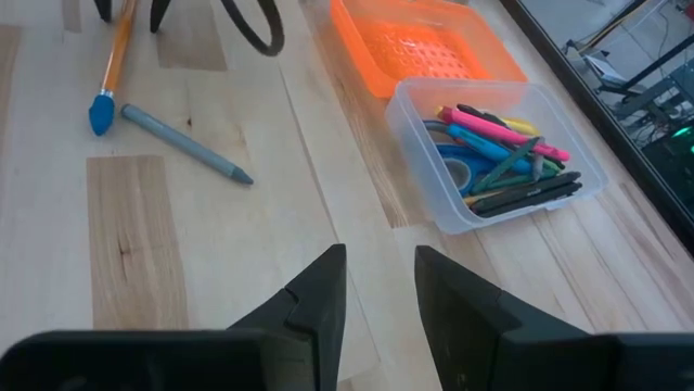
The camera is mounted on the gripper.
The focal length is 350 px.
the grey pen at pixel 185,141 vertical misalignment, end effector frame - up: 1.2 centimetres
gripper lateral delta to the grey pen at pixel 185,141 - left: 11.2 centimetres
